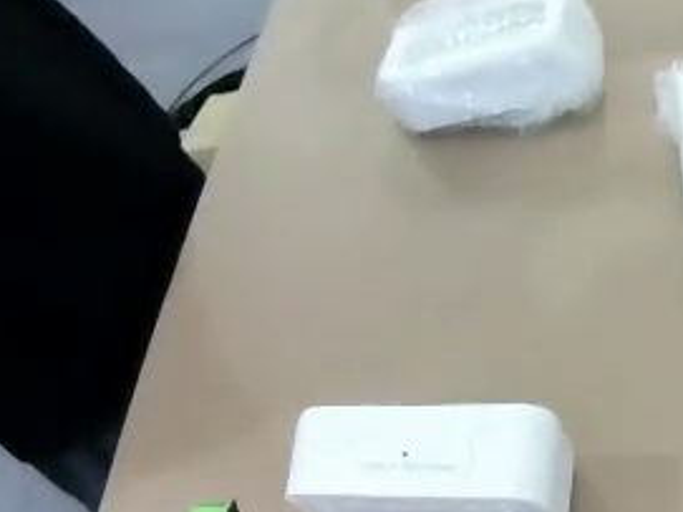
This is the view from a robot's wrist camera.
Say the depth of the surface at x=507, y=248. Approx. 563 mm.
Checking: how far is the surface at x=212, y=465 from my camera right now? Approx. 556 mm.
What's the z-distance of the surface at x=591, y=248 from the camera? Approx. 538 mm.
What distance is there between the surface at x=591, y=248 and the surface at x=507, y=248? Approx. 53 mm.
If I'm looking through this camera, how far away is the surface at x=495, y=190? Approx. 595 mm.
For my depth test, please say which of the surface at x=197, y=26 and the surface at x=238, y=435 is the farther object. The surface at x=197, y=26.
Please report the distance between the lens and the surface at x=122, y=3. Approx. 2896 mm.
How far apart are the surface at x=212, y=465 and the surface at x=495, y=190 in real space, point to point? Approx. 253 mm.
